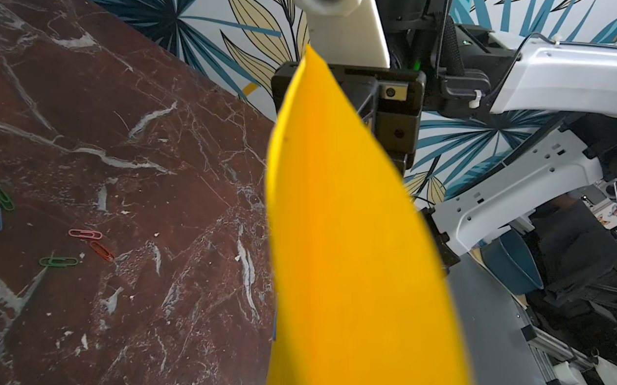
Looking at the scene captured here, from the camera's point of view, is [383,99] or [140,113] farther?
[140,113]

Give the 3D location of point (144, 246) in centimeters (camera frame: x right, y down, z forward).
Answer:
(-18.0, 5.6, 36.2)

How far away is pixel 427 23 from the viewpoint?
249 mm

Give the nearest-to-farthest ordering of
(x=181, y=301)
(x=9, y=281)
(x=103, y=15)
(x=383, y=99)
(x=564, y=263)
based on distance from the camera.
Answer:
(x=383, y=99), (x=9, y=281), (x=181, y=301), (x=103, y=15), (x=564, y=263)

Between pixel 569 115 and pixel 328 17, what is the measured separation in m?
0.383

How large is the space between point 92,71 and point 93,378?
394 mm

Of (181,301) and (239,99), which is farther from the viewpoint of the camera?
(239,99)

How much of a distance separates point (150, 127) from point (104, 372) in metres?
0.309

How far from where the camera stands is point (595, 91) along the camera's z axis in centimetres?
32.0

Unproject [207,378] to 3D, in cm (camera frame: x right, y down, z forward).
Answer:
(-9.7, 16.8, 31.8)

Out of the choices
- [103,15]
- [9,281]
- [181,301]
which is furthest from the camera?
[103,15]

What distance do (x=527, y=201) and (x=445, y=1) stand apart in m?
0.293

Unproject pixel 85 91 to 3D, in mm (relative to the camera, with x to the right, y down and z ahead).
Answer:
(-300, -128, 446)

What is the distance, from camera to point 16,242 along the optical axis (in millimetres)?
292

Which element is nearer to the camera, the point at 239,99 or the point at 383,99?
the point at 383,99

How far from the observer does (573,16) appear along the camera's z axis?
1.938 ft

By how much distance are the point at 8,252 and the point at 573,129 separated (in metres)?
0.606

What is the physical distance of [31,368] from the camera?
249 mm

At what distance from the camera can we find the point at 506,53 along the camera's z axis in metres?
0.284

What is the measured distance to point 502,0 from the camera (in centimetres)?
58.1

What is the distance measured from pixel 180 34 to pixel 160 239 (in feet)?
1.436

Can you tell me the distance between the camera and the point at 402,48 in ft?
0.877

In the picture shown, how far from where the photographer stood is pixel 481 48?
0.287 metres
